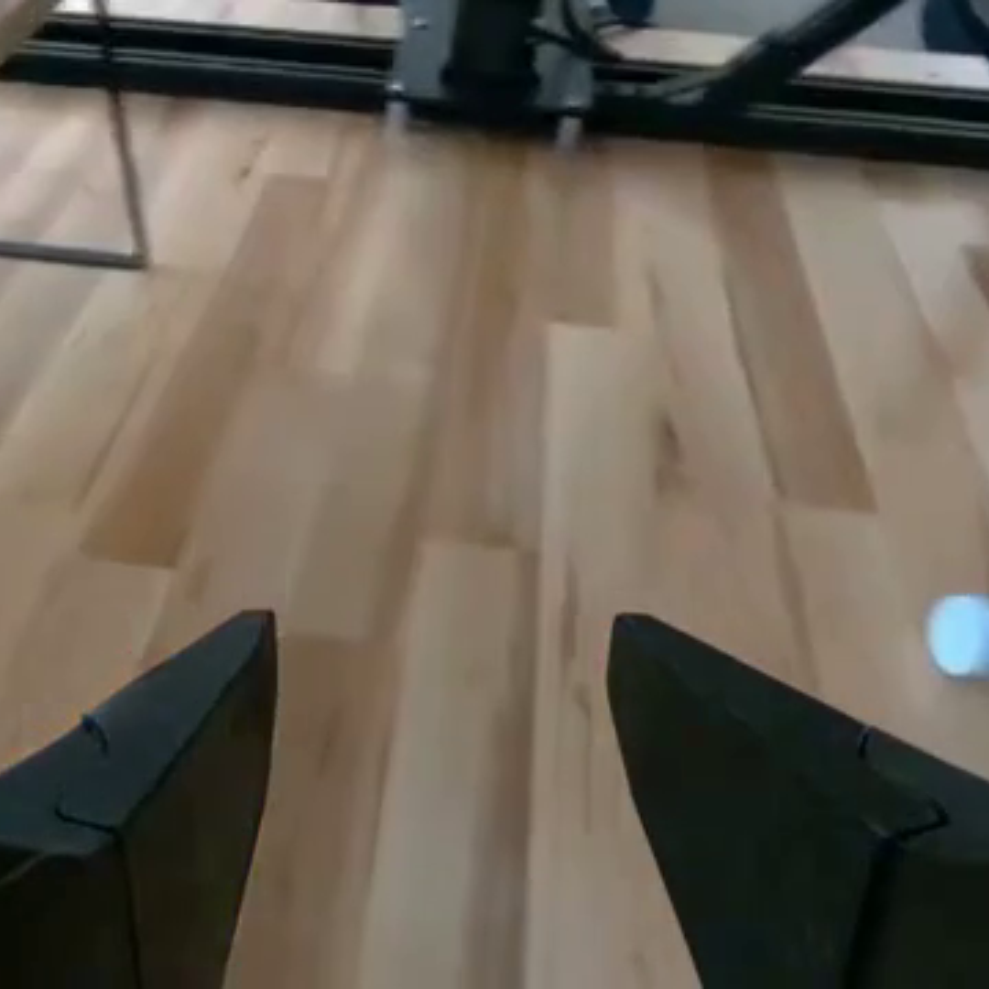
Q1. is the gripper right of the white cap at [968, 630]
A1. no

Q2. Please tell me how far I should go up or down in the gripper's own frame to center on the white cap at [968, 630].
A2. down 3 in

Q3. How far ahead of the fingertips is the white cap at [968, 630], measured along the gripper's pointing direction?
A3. around 7 in

